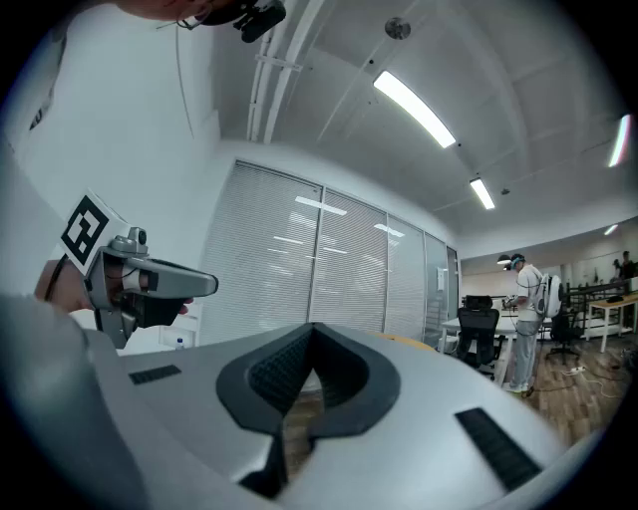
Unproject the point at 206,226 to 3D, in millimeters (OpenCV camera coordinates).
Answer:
(-1040, -237, 1204)

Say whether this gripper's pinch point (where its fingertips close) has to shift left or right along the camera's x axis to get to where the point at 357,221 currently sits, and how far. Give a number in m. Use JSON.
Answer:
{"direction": "right", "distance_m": 0.516}

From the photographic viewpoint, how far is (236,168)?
141.1 cm

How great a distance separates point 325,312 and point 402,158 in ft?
9.696

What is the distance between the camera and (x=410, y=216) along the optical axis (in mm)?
2506

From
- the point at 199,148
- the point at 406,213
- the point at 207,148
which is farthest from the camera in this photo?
the point at 406,213

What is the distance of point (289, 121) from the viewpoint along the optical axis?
179.9 cm

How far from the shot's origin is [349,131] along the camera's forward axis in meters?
2.034

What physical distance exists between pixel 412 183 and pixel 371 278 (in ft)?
7.997

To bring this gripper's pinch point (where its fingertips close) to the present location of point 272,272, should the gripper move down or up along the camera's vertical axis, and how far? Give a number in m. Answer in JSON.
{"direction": "down", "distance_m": 0.143}

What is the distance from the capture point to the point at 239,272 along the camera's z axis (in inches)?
50.51

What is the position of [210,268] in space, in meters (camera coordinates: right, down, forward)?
(-0.965, 0.146, 1.177)

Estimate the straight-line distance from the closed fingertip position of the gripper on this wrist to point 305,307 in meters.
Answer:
1.471

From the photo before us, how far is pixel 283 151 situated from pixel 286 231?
106.7 centimetres

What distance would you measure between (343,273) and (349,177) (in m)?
1.373

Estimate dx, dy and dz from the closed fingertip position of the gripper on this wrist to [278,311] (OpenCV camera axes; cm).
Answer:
(-37.9, 51.6, 126.0)

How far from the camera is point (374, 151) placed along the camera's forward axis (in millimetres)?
2366

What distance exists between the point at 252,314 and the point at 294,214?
1093 mm

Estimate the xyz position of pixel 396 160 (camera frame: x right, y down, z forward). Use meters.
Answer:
(1.476, -1.744, 2.436)

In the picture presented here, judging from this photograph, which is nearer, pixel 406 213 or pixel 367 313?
pixel 367 313

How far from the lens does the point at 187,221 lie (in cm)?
112.2

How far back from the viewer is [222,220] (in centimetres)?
128.6

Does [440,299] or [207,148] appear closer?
[207,148]

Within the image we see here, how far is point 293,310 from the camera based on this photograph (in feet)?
4.676

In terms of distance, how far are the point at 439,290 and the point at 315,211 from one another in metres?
2.995

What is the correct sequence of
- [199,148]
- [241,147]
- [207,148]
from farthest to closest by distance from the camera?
[241,147] > [207,148] > [199,148]
